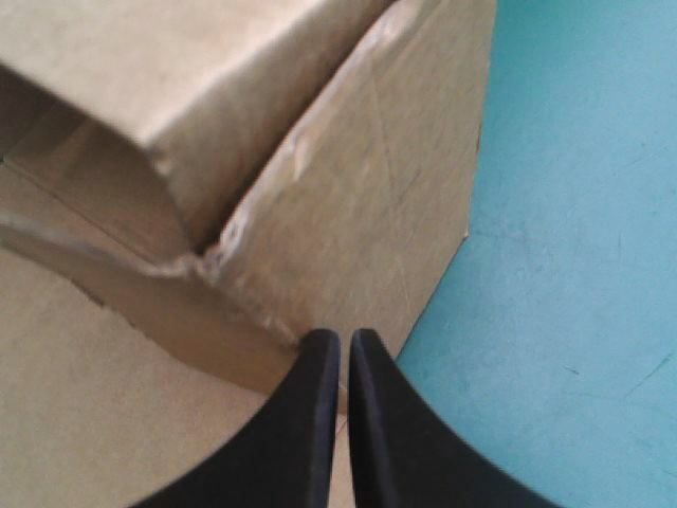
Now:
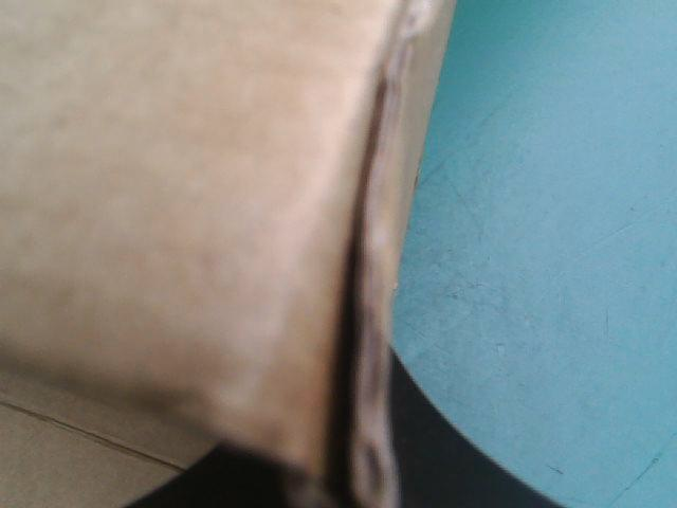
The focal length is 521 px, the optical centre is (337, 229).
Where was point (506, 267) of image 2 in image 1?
[524, 204]
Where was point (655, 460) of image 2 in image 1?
[665, 361]
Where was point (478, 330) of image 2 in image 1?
[500, 259]
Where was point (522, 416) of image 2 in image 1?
[540, 327]
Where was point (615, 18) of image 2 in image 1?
out of view
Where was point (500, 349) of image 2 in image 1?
[520, 273]
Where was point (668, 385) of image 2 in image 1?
[676, 296]
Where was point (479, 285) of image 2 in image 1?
[500, 221]
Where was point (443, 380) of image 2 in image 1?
[470, 301]
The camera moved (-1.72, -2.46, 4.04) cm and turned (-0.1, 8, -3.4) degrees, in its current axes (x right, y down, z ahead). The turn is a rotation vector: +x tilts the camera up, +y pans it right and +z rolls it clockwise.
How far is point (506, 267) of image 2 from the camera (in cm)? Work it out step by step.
Match in image 1: (524, 204)
Lens distortion: small
Without the rotation = (524, 204) rotated by (0.1, -8, 3.4) degrees = (446, 213)
Disparity in x = 446 - 506 = -60 px
Pixels from centre = 446 - 337 = 109 px
Depth = (focal length * move right - pixels from centre * move ahead) / disparity = (521 * (-1.72) - 109 * 4.04) / (-60) = (-896.12 - 440.36) / (-60) = -1336.48 / (-60) = 22.3 cm
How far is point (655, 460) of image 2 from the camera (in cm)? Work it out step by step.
Match in image 1: (665, 361)
Lens distortion: small
Without the rotation = (665, 361) rotated by (0.1, -8, 3.4) degrees = (563, 366)
Disparity in y = 366 - 460 = -94 px
Pixels from centre = 366 - 229 = 137 px
Depth = (focal length * move down - pixels from centre * move ahead) / disparity = (521 * (-2.46) - 137 * 4.04) / (-94) = (-1281.66 - 553.48) / (-94) = -1835.14 / (-94) = 19.5 cm
